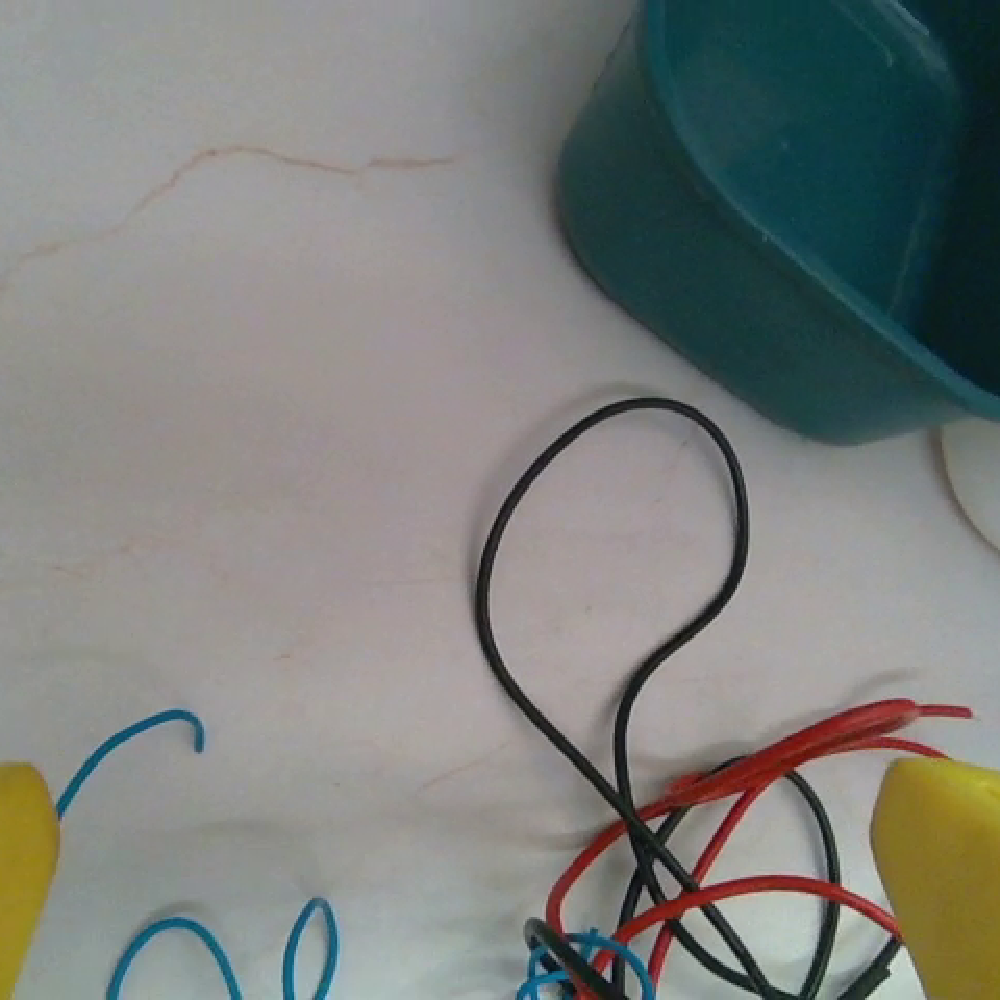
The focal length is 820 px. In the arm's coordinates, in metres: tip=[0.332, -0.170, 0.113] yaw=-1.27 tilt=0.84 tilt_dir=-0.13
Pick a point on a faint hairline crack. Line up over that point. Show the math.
Faint hairline crack: at (232, 151)
Where the gripper would land: (274, 779)
Offset right in the image: about -0.020 m
Offset up in the image: about 0.154 m
Image right, in the arm's axes = (cos(yaw), sin(yaw)) = (cos(-1.27), sin(-1.27)) = (0.296, -0.955)
Image up, in the arm's axes = (-sin(yaw), cos(yaw)) = (0.955, 0.296)
Move = offset right * image right + offset up * image up = -0.020 * (0.296, -0.955) + 0.154 * (0.955, 0.296) = (0.141, 0.065) m
Goal = tip + move = (0.332, -0.170) + (0.141, 0.065) = (0.473, -0.105) m
Distance to move = sqrt(0.141^2 + 0.065^2) = 0.155 m
Lined up to begin with (within 0.02 m)? 0.155 >= 0.02, so no
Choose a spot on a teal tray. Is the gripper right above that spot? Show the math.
Teal tray: at (848, 198)
Where the gripper would land: (274, 779)
Offset right in the image: about 0.201 m
Offset up in the image: about 0.202 m
Image right, in the arm's axes = (cos(yaw), sin(yaw)) = (cos(-1.27), sin(-1.27)) = (0.296, -0.955)
Image up, in the arm's axes = (-sin(yaw), cos(yaw)) = (0.955, 0.296)
Move = offset right * image right + offset up * image up = 0.201 * (0.296, -0.955) + 0.202 * (0.955, 0.296) = (0.252, -0.132) m
Goal = tip + move = (0.332, -0.170) + (0.252, -0.132) = (0.584, -0.302) m
Distance to move = sqrt(0.252^2 + (-0.132)^2) = 0.284 m
Lined up (within 0.02 m)? 0.284 >= 0.02, so no
